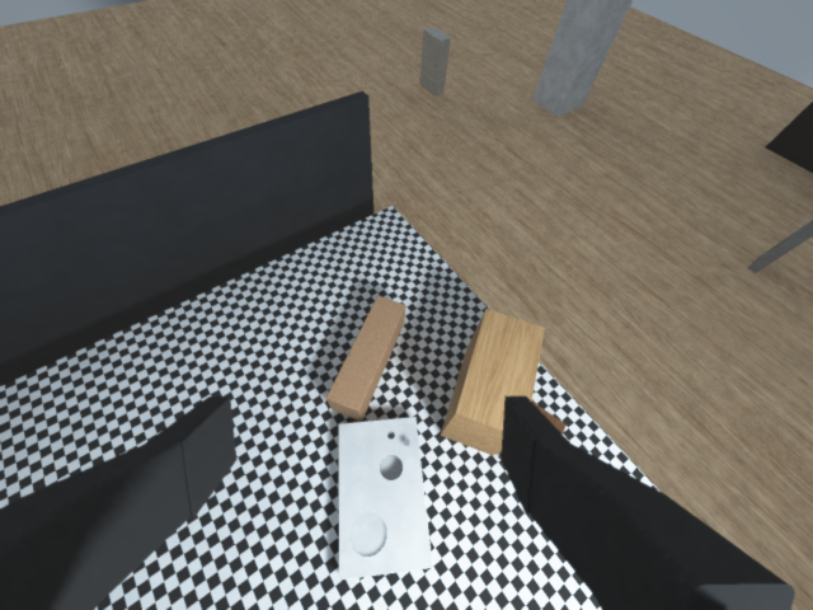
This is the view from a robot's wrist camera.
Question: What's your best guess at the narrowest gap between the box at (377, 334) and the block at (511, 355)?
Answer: 10.7cm

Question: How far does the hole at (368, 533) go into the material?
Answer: 0.4cm

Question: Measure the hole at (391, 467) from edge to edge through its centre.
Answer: 2.9cm

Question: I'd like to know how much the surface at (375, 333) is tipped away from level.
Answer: 0 deg

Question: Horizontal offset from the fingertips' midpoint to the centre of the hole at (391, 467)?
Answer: 2.6cm

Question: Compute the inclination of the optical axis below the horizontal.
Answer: 59 deg

